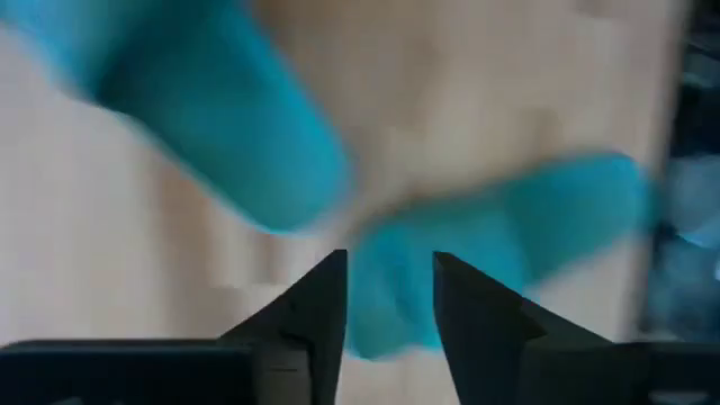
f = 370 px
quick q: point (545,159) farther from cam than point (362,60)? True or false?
true

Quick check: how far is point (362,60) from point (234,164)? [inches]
4.5 inches

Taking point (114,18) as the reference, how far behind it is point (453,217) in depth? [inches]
2.6 inches

